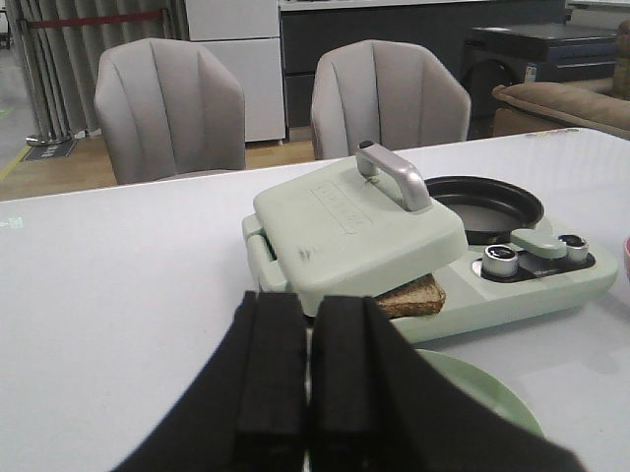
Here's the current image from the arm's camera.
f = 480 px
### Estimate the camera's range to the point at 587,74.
About 80.8 in.

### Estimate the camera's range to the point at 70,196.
About 33.9 in.

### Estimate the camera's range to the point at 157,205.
About 32.1 in.

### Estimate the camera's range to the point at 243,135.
About 69.2 in.

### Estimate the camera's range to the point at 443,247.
About 16.5 in.

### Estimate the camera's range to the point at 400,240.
About 16.6 in.

